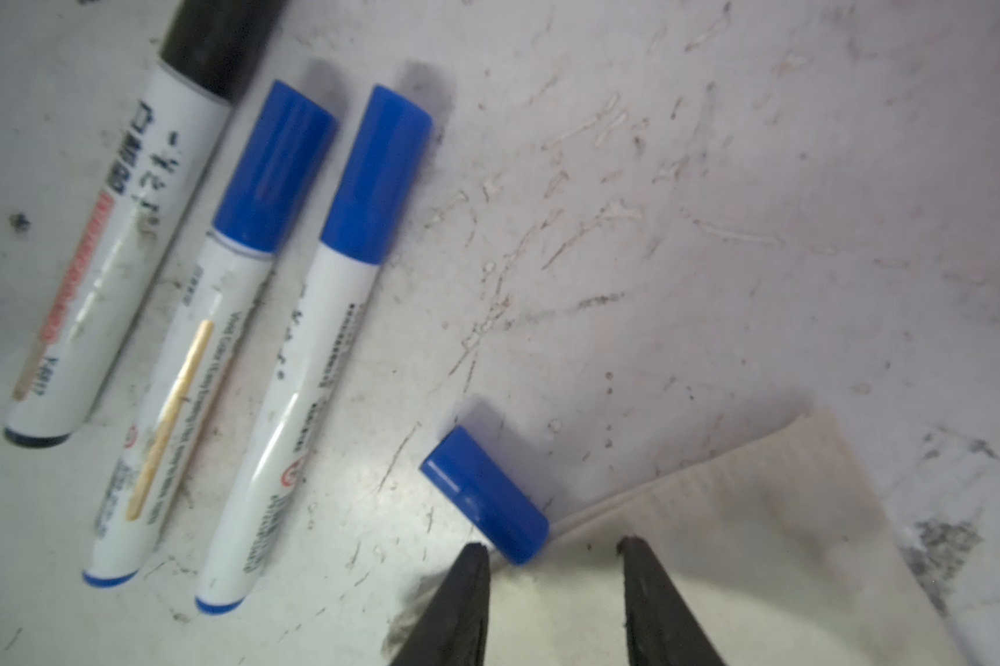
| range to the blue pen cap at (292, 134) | 86 millimeters |
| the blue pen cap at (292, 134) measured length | 34 millimeters |
